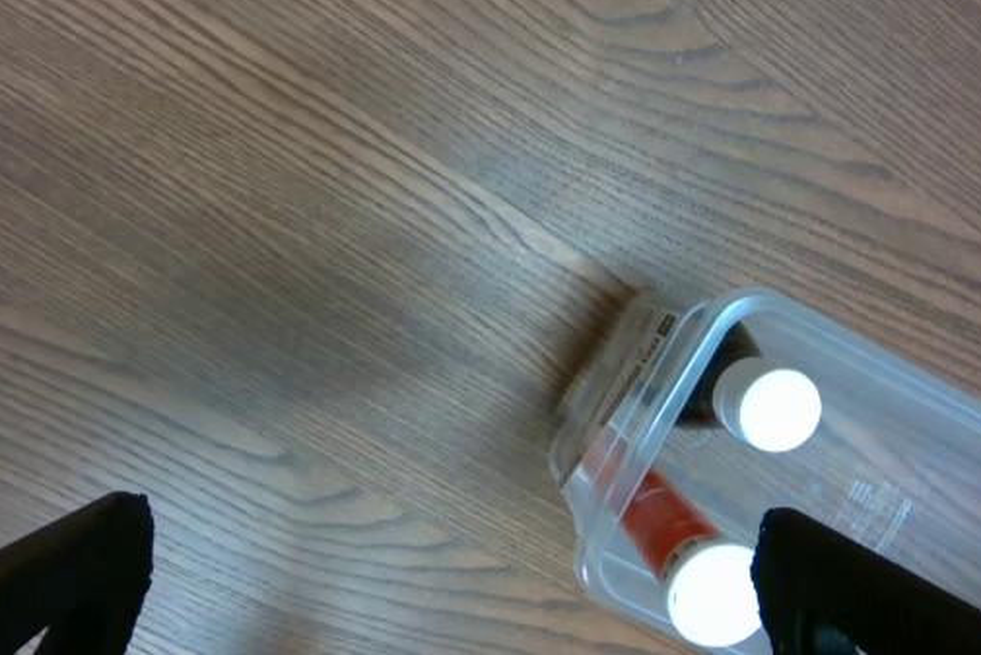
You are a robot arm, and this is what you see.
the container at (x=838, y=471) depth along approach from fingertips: 0.204 meters
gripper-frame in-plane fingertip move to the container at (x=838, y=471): right by 0.217 meters / down by 0.165 meters
